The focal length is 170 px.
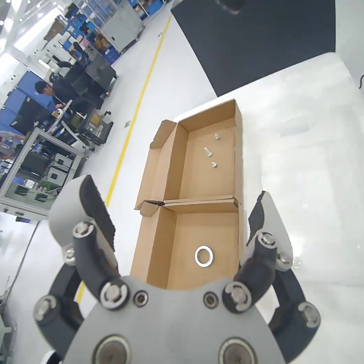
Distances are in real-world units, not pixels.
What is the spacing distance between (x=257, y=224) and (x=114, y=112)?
12.011 ft

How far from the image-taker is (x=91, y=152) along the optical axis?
3.002 meters

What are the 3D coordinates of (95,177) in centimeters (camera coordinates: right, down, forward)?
(-135.3, -7.3, 250.3)

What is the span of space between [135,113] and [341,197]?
2816 millimetres

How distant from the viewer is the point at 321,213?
328mm

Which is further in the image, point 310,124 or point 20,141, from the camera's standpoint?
point 20,141

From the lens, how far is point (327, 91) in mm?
420

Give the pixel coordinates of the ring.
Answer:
(205, 257)

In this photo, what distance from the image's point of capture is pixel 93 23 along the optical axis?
453.8cm

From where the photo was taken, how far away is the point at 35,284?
2242 millimetres

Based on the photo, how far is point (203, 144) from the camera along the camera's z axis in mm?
584

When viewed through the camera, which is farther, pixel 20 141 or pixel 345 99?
pixel 20 141

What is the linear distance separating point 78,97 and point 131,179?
211.1 cm

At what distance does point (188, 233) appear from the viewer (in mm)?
474

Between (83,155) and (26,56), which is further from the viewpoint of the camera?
(26,56)

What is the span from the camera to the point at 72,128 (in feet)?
9.357

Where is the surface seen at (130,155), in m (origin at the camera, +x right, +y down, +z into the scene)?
(-0.687, -0.355, 2.193)

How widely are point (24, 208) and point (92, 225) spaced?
305.7 centimetres
